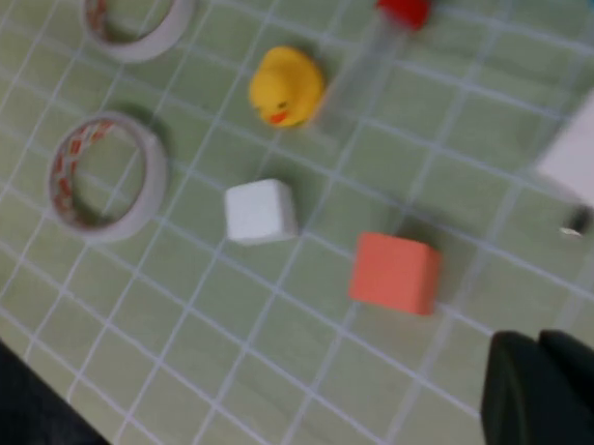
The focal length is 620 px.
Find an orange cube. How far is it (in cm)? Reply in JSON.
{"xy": [395, 269], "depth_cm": 32.4}
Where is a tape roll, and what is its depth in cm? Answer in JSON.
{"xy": [137, 51], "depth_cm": 45.8}
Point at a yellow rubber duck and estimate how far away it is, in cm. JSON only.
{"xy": [287, 85], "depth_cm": 37.8}
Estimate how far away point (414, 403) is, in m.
0.34
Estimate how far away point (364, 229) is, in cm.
37.3
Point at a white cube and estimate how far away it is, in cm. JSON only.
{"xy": [259, 211], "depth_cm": 37.2}
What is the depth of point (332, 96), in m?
0.40
